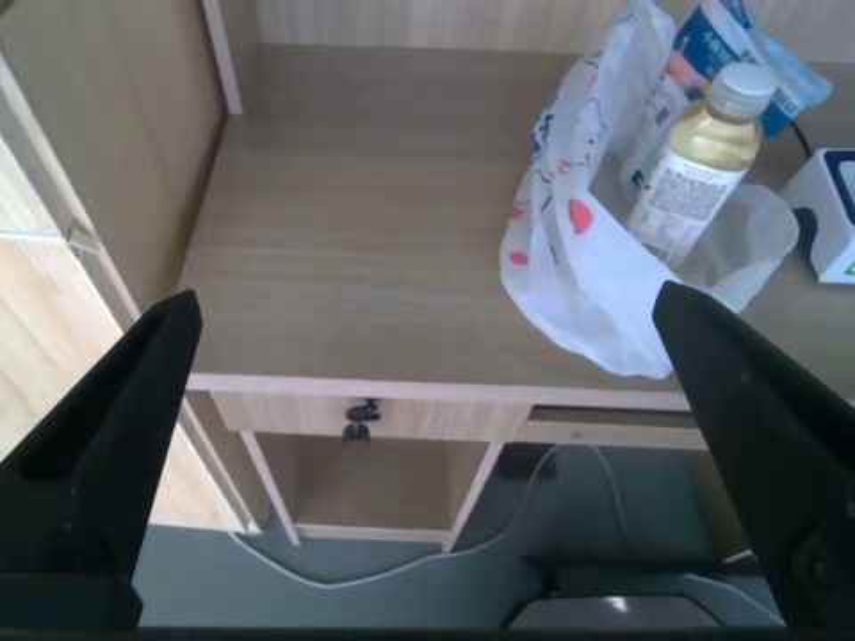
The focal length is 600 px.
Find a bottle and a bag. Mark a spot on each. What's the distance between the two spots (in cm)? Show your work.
Bottle: at (709, 152), depth ≈ 43.2 cm
Bag: at (581, 275), depth ≈ 45.6 cm
Difference across the image ≈ 12.3 cm
Depth difference = 45.6 - 43.2 = 2.4 cm
Total distance = √(difference across the image² + depth difference²) = √(12.3² + 2.4²) = 12.5 cm
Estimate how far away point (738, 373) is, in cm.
10.1
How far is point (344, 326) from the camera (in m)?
0.49
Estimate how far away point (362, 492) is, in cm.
100.7
